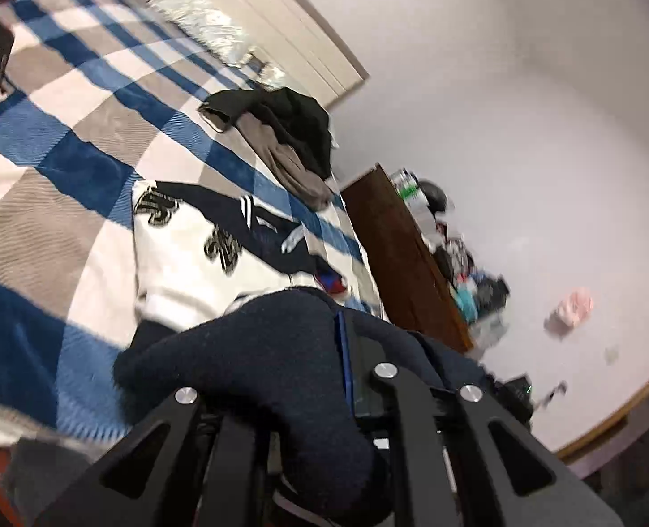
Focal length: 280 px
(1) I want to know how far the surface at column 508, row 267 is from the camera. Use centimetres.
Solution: roughly 135.8 cm
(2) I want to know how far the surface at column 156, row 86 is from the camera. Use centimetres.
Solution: roughly 54.9 cm
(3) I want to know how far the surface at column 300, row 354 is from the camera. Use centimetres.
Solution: roughly 8.7 cm
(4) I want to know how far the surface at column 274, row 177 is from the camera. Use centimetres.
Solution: roughly 85.8 cm
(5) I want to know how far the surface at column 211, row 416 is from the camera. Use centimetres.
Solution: roughly 6.9 cm
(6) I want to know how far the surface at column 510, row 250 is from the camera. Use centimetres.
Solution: roughly 137.6 cm
